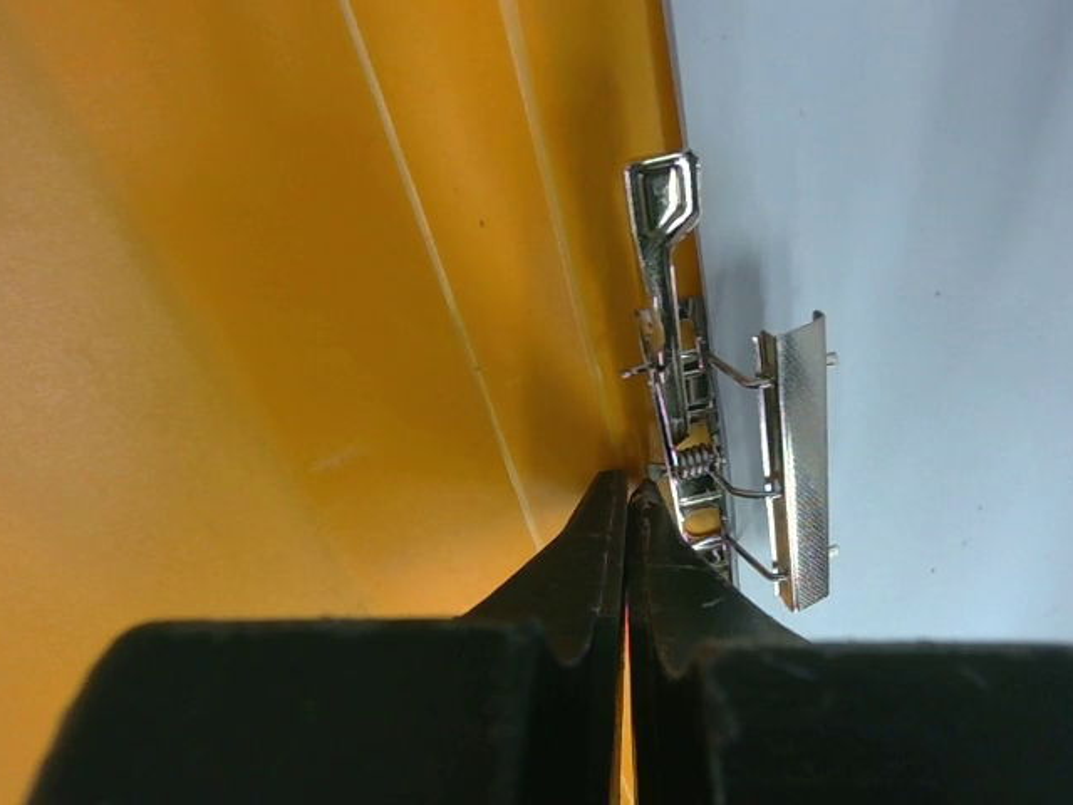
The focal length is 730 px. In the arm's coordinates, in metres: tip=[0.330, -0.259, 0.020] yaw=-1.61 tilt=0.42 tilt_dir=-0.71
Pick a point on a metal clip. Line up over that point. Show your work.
Metal clip: pixel (678, 359)
Spot straight below the gripper: (622, 492)
Offset right in the picture ≈ 0.008 m
Offset up in the picture ≈ 0.033 m
Picture right, in the arm's axes = (cos(yaw), sin(yaw)) = (cos(-1.61), sin(-1.61)) = (-0.039, -0.999)
Picture up, in the arm's axes = (-sin(yaw), cos(yaw)) = (0.999, -0.039)
Move = offset right · picture right + offset up · picture up = 0.008 · (-0.039, -0.999) + 0.033 · (0.999, -0.039) = (0.033, -0.009) m
New position = tip + move = (0.330, -0.259) + (0.033, -0.009) = (0.363, -0.268) m
Distance to move = √(0.033² + (-0.009)²) = 0.034 m
Lined up already (within 0.02 m)? 0.034 ≥ 0.02, so no
